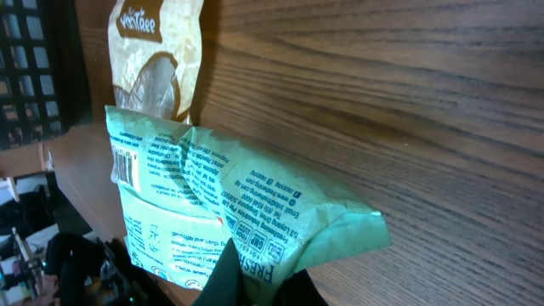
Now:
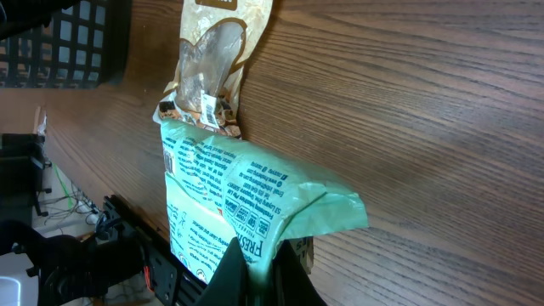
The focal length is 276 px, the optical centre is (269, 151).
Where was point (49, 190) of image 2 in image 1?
hidden
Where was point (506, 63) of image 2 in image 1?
out of view
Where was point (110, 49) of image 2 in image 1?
[64, 93]
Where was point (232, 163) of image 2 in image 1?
moved
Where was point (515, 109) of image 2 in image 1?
out of view
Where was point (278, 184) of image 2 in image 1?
moved
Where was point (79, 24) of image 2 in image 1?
[18, 75]
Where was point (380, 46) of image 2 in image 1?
[361, 86]
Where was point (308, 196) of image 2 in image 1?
moved
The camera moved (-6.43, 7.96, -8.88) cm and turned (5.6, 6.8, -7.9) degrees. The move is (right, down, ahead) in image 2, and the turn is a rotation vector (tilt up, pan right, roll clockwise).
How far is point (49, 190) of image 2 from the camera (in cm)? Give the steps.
Match in image 1: hidden, so can't triangulate
Depth by eye ≈ 355.4 cm
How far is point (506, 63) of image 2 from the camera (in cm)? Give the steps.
Match in image 1: out of view, so can't triangulate
Depth by eye ≈ 19.5 cm
